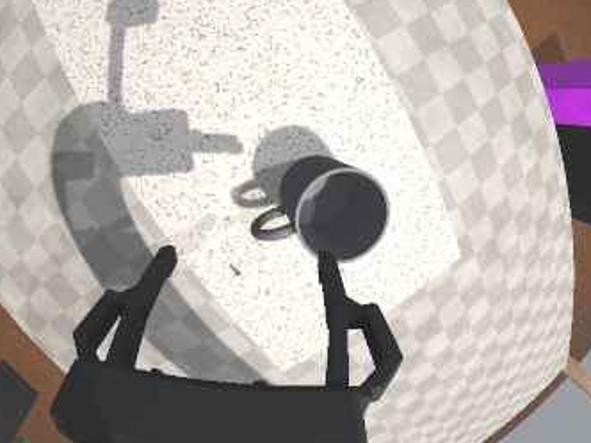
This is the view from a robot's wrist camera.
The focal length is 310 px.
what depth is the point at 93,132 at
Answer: Approx. 27 centimetres.
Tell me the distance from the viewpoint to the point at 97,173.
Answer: Approx. 28 centimetres.
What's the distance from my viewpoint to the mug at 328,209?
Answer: Approx. 34 centimetres.
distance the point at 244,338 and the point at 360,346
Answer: Approx. 17 centimetres.
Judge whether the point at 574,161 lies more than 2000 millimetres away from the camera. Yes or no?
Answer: No.
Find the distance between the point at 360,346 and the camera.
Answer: Approx. 42 centimetres.
